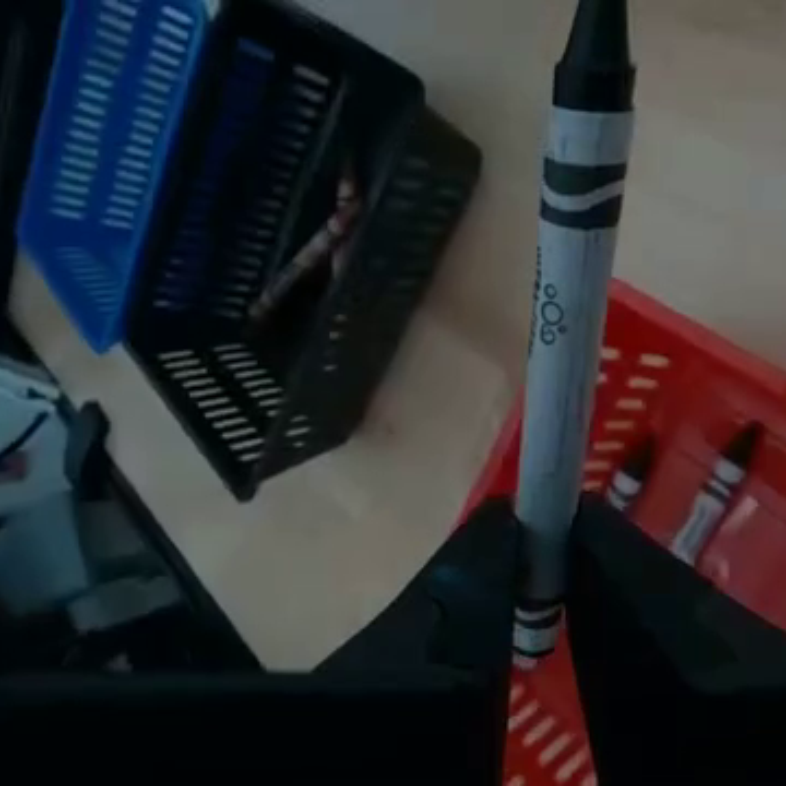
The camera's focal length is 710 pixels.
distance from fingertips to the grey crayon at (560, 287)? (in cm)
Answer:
4
